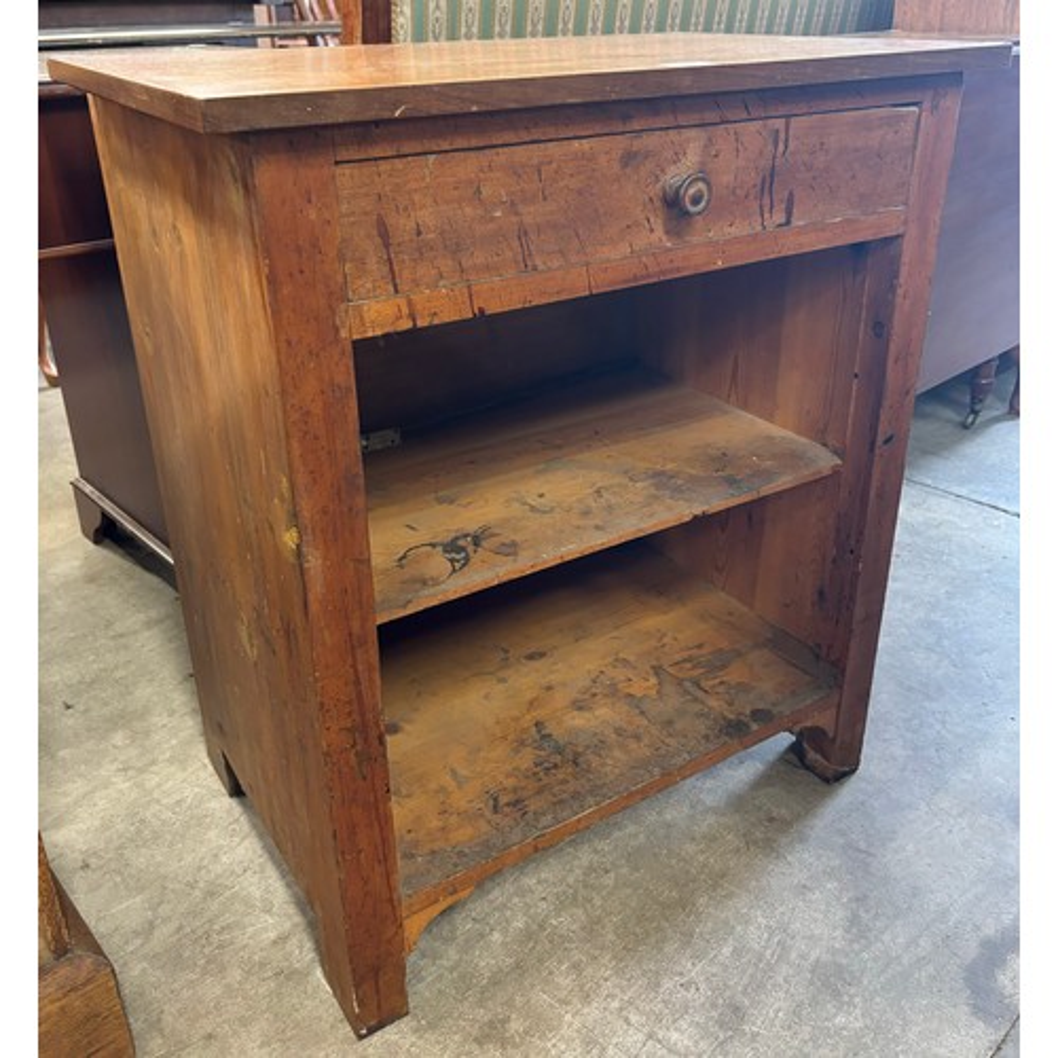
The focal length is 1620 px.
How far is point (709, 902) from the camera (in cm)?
173.8
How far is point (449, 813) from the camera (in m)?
1.647
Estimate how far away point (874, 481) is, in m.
1.755
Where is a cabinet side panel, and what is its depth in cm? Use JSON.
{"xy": [265, 513], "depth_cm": 140.7}
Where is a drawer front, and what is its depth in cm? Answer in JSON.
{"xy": [608, 208], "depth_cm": 140.8}
